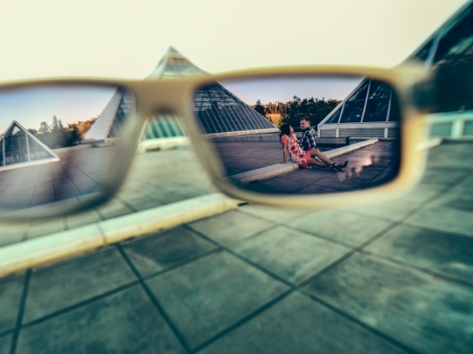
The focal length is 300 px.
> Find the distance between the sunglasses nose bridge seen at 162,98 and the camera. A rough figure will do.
3 in
